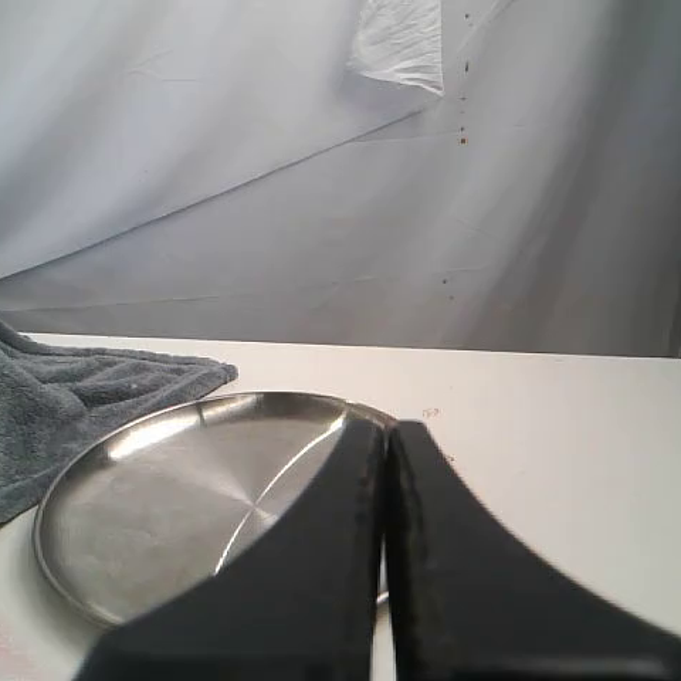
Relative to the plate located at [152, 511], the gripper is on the right.
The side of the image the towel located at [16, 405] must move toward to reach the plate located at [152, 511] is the right.
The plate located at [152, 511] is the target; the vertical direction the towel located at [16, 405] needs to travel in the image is down.
